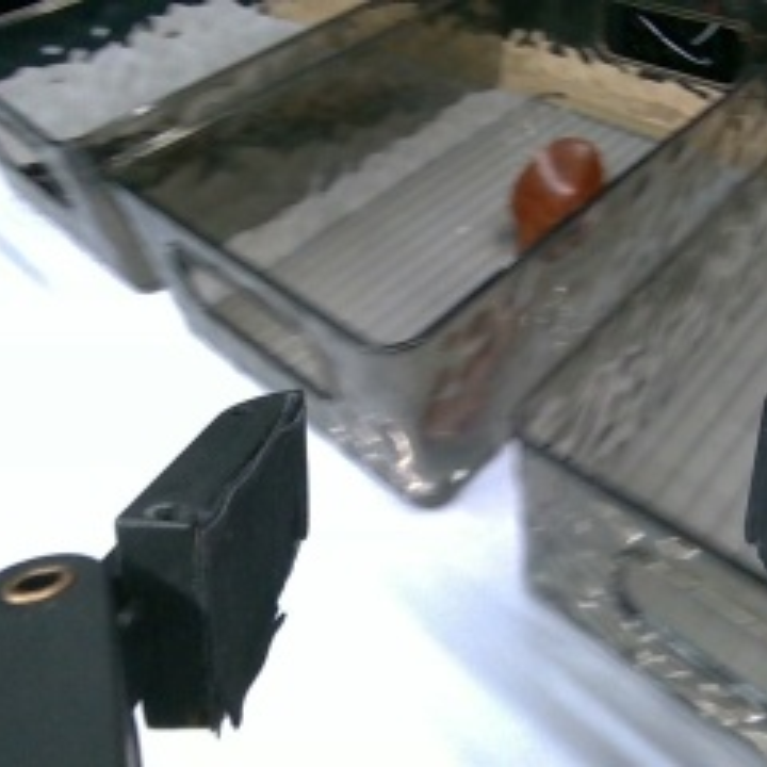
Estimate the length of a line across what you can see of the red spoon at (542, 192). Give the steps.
Physical span ≈ 5.0 cm
Endpoints: (512, 217), (595, 151)
Span in the image = √((595 - 512)² + (217 - 151)²) = 106 px
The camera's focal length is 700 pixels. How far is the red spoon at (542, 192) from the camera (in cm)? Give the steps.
Distance = focal length × physical span / span in the image = 700 × 5.0 / 106 = 33.0 cm
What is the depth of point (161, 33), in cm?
41.4
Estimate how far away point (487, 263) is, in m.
0.31
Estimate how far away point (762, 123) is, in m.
0.28
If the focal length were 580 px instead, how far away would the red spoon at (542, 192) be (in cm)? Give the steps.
Distance = focal length × physical span / span in the image = 580 × 5.0 / 106 = 27.4 cm
